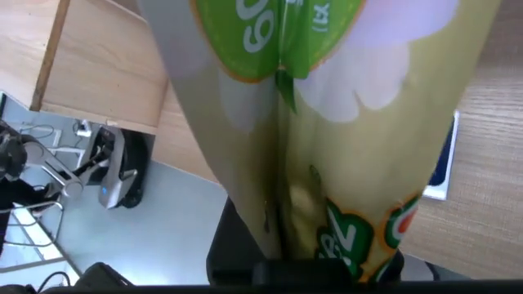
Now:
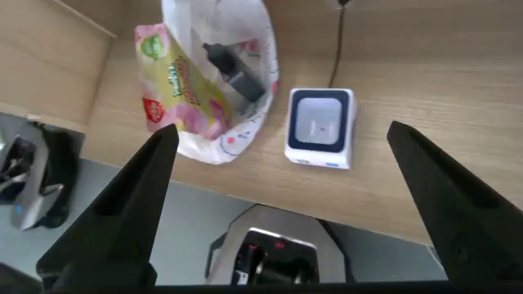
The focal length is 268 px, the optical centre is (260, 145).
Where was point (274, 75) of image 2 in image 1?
hidden
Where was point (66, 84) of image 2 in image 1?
[138, 90]
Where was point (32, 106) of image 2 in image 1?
[110, 113]
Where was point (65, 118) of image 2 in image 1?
[138, 122]
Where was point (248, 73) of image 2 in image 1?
hidden
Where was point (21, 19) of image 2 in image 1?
[99, 31]
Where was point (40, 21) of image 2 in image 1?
[114, 31]
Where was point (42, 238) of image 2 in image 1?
[123, 216]
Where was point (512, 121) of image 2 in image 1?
out of view
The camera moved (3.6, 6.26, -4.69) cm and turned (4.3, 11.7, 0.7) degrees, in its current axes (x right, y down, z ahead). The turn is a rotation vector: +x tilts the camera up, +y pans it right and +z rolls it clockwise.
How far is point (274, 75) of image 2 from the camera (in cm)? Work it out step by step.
Same point in image 1: hidden, so can't triangulate
Depth by eye ≈ 46.8 cm
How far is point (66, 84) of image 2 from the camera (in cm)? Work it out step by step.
Same point in image 1: (138, 90)
Lens distortion: small
With the camera's turn undone = (138, 90) rotated by (-4.3, -11.7, -0.7) degrees = (66, 107)
Shift in y = 107 - 84 = 23 px
Pixels from centre = 107 - 145 = -38 px
Depth = (focal length × move down - pixels from centre × move ahead) / shift = (268 × 6.26 - (-38) × (-4.69)) / 23 = (1677.68 - 178.22) / 23 = 1499.46 / 23 = 65.2 cm
